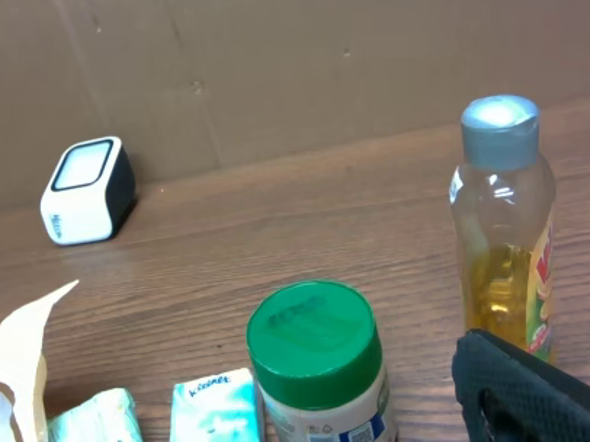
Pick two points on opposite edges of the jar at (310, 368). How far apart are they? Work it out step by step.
True span: about 6.1 cm
Opposite edges: (258, 380), (381, 353)
Span in pixels = sqrt((381 - 258)^2 + (380 - 353)^2) = 126 px
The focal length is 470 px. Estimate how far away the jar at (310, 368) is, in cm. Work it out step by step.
Distance from the camera = focal length * true span / span in pixels = 470 * 6.1 / 126 = 22.8 cm
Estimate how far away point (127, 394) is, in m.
0.298
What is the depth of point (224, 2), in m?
0.560
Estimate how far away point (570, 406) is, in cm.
6.5
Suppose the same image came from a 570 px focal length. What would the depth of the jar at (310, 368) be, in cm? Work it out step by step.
Distance from the camera = focal length * true span / span in pixels = 570 * 6.1 / 126 = 27.6 cm
